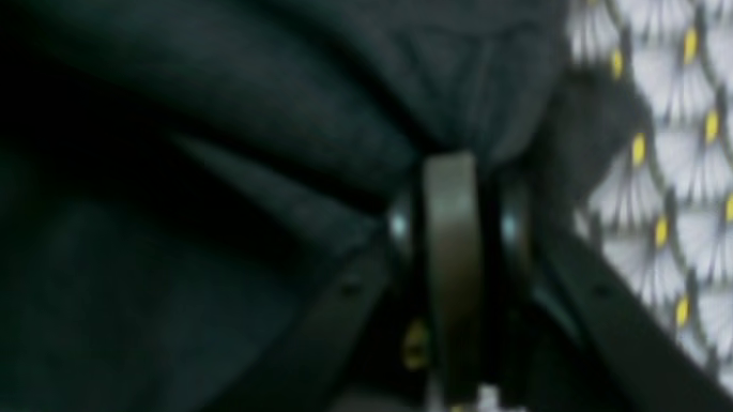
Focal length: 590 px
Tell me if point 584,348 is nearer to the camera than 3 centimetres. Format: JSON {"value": false}
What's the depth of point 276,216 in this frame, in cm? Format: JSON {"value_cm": 15.9}
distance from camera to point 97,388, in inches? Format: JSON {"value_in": 6.2}
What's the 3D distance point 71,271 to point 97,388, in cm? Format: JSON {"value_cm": 3.0}
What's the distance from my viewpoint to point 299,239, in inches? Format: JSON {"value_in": 6.3}
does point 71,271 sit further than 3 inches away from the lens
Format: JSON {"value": true}
